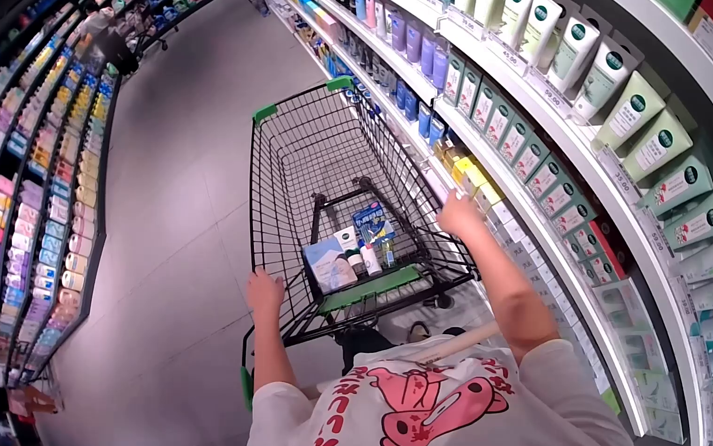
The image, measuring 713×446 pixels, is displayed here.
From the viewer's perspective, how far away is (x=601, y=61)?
0.245 meters

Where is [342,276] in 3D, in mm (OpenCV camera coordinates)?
(-48, 176, 941)

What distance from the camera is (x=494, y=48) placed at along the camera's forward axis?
41.7cm

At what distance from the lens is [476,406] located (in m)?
0.230

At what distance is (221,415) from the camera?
1481 millimetres

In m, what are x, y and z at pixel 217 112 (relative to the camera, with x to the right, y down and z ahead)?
(-1.139, -0.886, 2.021)

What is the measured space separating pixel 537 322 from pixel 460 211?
22.2 centimetres

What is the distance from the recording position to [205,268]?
4.997ft

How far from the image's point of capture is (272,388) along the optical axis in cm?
36.0

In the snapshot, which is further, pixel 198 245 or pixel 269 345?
pixel 198 245

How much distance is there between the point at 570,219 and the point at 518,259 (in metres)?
0.349

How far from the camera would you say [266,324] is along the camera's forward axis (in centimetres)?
46.0

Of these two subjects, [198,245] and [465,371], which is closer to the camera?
[465,371]

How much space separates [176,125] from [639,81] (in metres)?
2.841

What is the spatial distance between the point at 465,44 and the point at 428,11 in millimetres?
135

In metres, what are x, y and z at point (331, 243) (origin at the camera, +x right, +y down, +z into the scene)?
(-0.088, 0.071, 1.002)

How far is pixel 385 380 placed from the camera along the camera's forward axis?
35.3cm

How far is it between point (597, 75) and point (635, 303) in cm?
43.7

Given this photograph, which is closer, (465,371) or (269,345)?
(465,371)

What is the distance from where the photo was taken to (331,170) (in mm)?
1101

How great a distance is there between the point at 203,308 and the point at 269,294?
1.272 m
